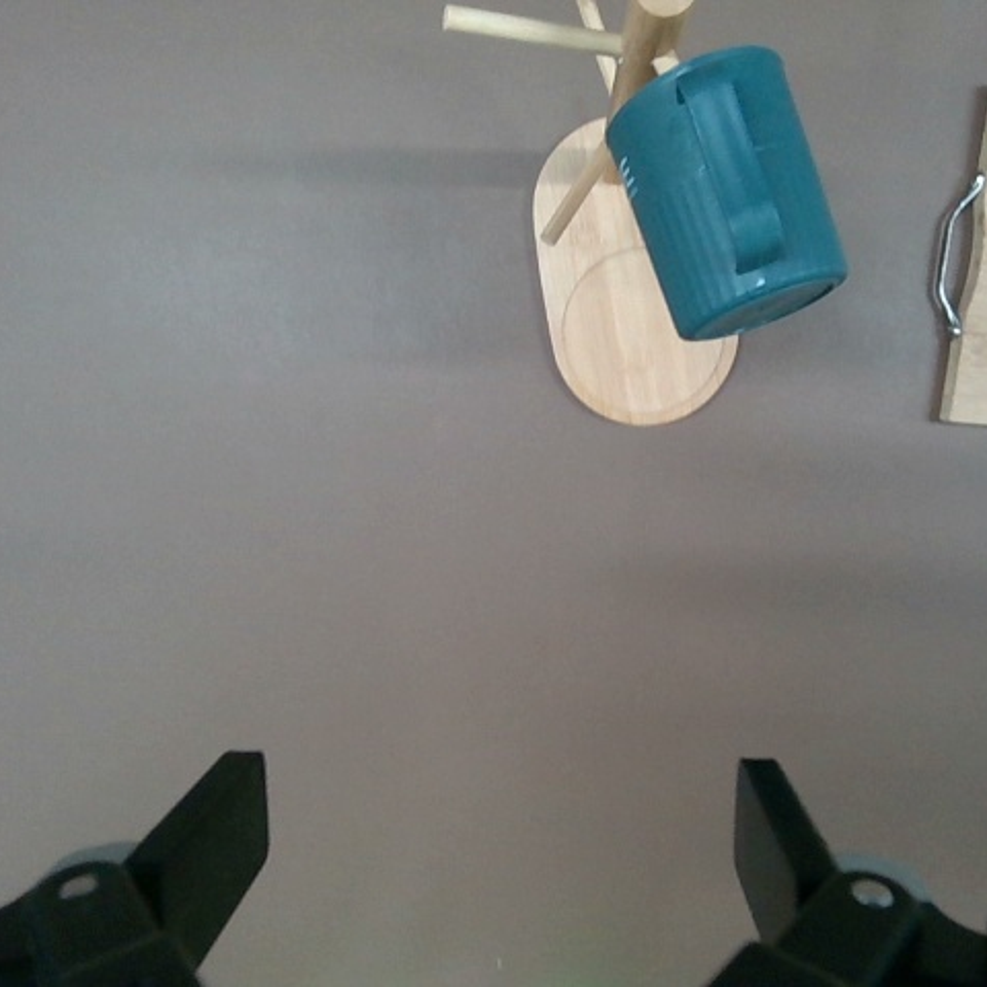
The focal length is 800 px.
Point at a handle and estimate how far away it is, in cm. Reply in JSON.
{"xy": [708, 93], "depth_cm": 29.4}
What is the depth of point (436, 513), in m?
0.618
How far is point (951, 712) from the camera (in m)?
0.643
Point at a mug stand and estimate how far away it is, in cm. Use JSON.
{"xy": [626, 364], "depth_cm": 58.9}
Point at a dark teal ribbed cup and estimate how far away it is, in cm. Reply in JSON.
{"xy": [708, 142], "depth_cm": 29.9}
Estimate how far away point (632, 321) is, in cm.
58.4
